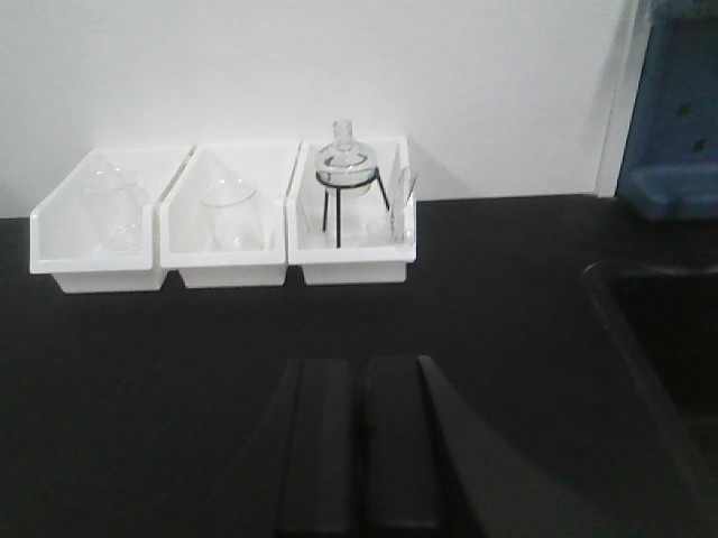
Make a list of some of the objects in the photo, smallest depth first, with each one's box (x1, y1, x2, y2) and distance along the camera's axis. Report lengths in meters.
- white plastic bin: [287, 137, 416, 285], 0.660 m
- clear glass flask: [315, 120, 377, 196], 0.668 m
- white plastic bin: [160, 141, 300, 288], 0.695 m
- white plastic bin: [30, 147, 191, 294], 0.721 m
- blue plastic container: [618, 0, 718, 220], 0.804 m

